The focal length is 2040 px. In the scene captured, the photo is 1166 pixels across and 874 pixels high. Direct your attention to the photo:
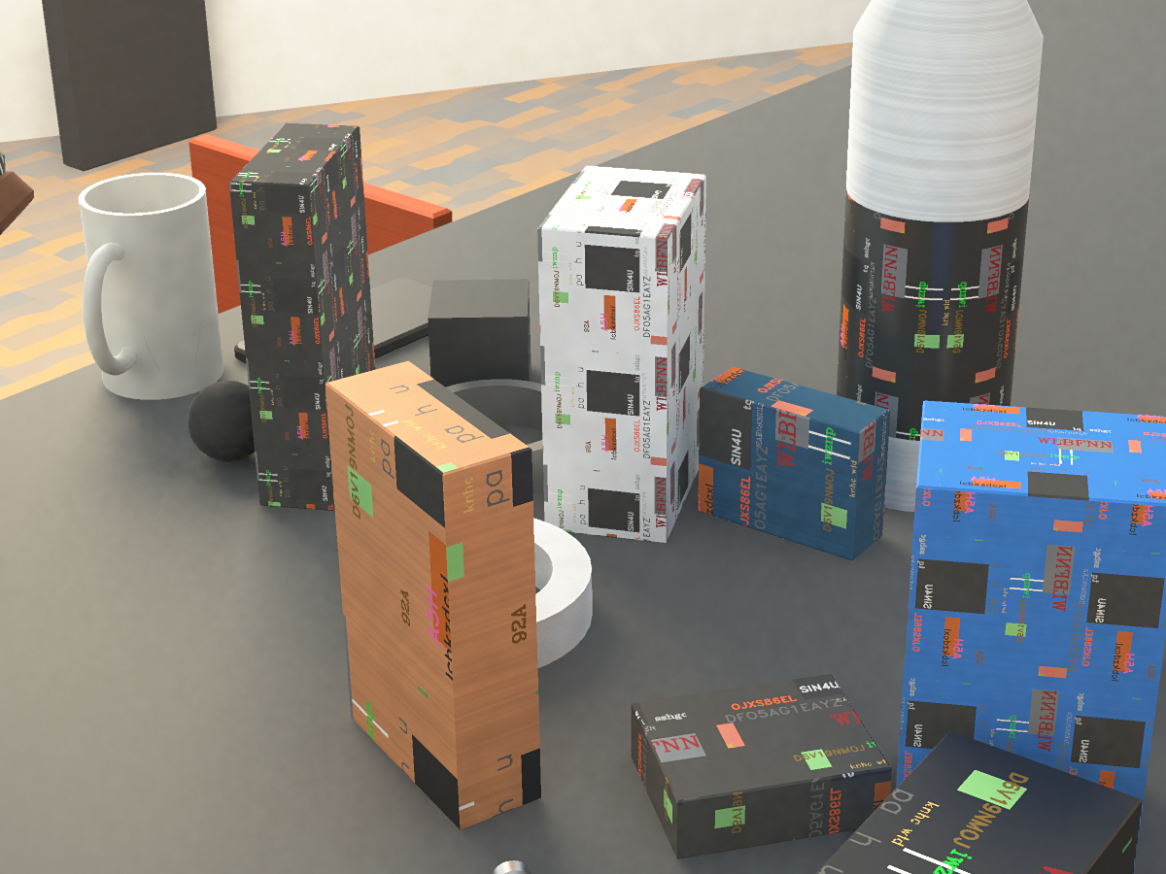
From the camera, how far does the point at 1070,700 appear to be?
0.734 meters

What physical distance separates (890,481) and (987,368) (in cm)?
7.5

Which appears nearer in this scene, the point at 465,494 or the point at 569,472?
the point at 465,494

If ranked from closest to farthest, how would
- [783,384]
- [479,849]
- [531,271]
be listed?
1. [479,849]
2. [783,384]
3. [531,271]

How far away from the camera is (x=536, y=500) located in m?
1.042

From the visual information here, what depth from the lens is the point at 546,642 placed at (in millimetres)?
900

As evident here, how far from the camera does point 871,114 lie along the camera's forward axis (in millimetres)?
953

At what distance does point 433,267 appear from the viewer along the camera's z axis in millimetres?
1328

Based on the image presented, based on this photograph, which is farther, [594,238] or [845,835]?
[594,238]

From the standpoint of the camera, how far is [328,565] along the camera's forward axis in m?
0.985

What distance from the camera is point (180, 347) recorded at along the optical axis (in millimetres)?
1145

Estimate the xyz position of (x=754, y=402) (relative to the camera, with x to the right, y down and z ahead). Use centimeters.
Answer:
(8.2, -1.7, 98.2)

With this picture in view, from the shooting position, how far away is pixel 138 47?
12.964 feet

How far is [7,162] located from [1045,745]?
3559 mm

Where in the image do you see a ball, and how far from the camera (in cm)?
[222,421], 105.9 cm

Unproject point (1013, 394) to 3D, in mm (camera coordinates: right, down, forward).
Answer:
(242, -24, 1146)

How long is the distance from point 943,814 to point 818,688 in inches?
6.04

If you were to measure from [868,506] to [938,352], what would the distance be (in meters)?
0.082
